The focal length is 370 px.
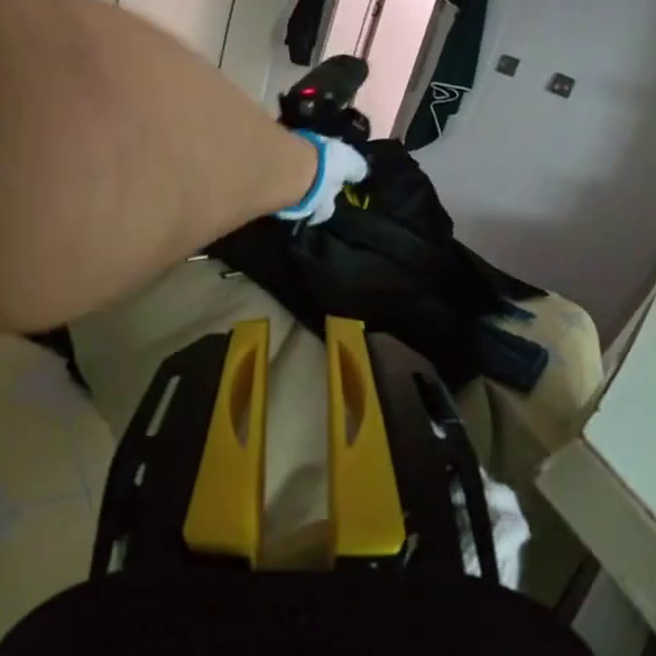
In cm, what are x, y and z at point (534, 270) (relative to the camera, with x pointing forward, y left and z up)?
(165.8, -102.5, 28.0)

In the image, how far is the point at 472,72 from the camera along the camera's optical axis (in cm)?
159.0

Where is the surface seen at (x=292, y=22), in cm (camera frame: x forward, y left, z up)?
(223.5, 23.3, 233.6)

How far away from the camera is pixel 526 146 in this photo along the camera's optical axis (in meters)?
1.533

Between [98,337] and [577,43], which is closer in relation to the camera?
[98,337]

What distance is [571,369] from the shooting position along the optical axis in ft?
1.711

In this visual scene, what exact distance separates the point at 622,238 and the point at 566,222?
27.7 cm

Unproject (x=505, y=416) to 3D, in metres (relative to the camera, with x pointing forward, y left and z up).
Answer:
(0.424, -0.222, -0.110)

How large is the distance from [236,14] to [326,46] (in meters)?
0.834

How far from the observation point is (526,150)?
5.055ft

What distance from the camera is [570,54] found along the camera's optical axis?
1219 millimetres

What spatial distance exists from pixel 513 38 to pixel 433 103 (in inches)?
22.83

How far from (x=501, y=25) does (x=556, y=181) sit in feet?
2.928

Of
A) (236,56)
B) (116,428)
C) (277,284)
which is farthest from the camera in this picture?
(236,56)

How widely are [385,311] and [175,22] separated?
3.084m

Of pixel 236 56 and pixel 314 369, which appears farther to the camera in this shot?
pixel 236 56

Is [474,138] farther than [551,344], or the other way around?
[474,138]

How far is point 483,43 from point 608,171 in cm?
94.1

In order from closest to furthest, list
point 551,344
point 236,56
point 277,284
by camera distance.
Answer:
point 277,284 < point 551,344 < point 236,56

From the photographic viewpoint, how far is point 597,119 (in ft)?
4.062

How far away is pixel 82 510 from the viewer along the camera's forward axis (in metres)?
0.226

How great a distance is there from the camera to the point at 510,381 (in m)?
0.462

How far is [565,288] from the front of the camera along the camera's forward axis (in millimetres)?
1556
